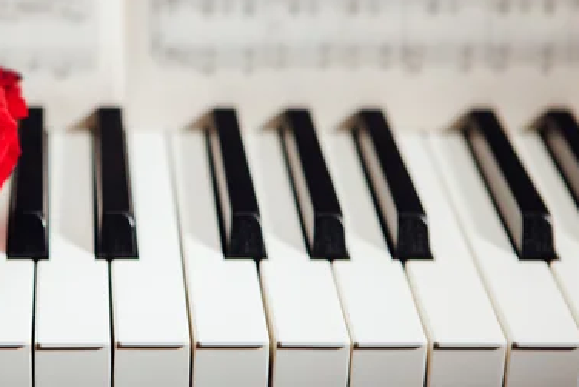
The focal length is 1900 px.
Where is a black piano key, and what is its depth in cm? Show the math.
Position in the image: (30, 193)
Opposite edges: (25, 258), (34, 108)
Apparent size = sqrt((34 - 25)^2 + (258 - 108)^2) = 150 px
Real size ≈ 4.8 cm
Depth = focal length * real size / apparent size = 1900 * 4.8 / 150 = 60.8 cm
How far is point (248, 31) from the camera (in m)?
0.661
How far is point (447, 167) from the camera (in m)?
0.657
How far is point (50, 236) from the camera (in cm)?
60.8
